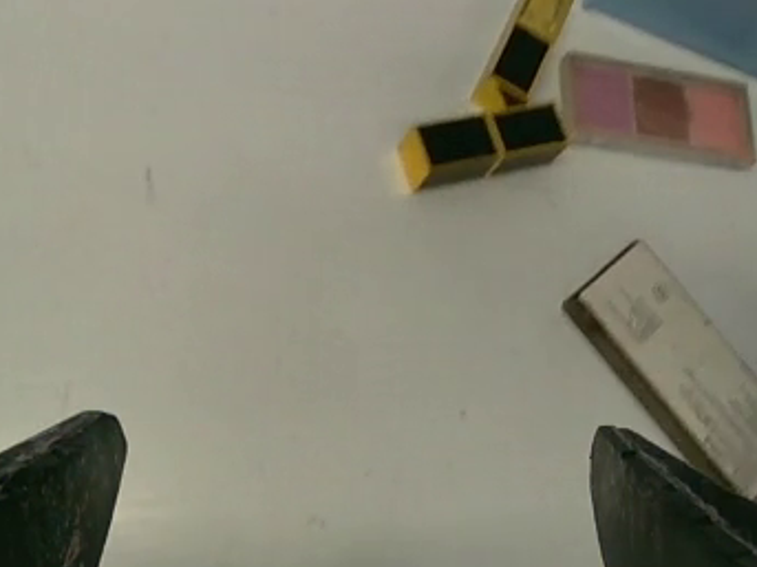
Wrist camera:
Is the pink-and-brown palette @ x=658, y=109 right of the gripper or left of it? From what I can see, right.
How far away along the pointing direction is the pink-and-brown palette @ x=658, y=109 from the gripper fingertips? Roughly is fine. 11 in ahead.
